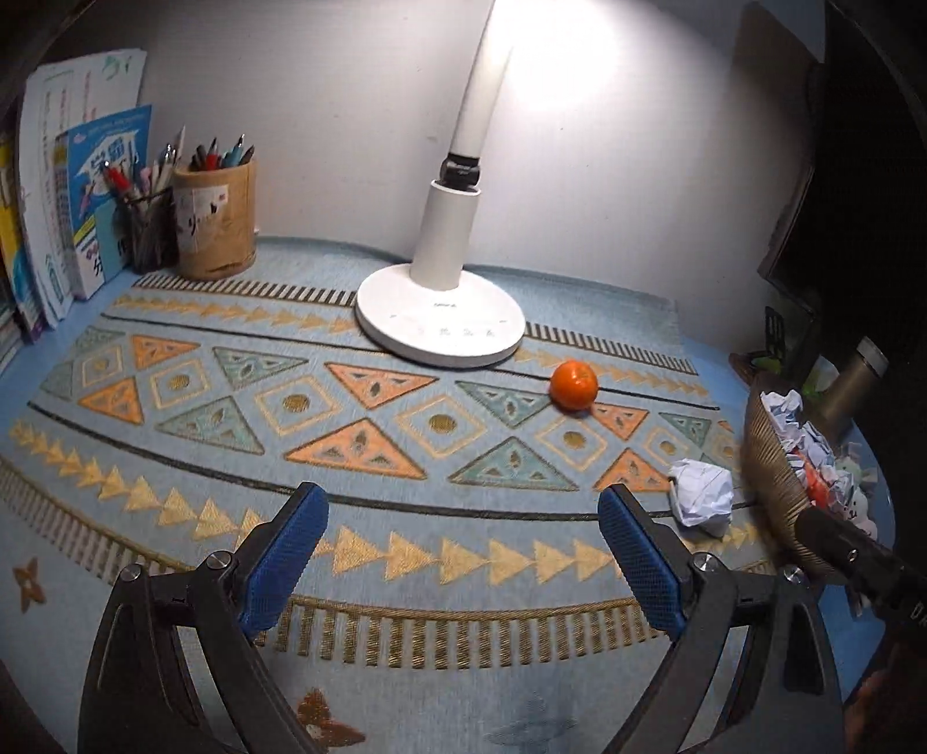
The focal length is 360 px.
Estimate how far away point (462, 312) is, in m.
0.319
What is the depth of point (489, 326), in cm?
31.1
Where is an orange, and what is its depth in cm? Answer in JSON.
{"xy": [574, 385], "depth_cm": 26.4}
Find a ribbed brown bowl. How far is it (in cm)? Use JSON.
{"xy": [758, 433], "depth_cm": 22.5}
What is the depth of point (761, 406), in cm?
22.7
